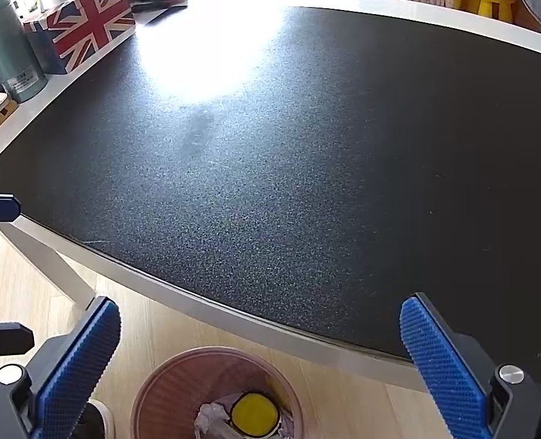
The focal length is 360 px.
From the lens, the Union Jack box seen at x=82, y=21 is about 41.4 cm away.
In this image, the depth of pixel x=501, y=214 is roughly 22.1 cm.
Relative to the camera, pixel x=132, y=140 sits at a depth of 31.0 cm.
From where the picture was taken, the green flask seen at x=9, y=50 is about 34.7 cm away.
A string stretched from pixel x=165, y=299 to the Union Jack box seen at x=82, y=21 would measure 43.5 cm.
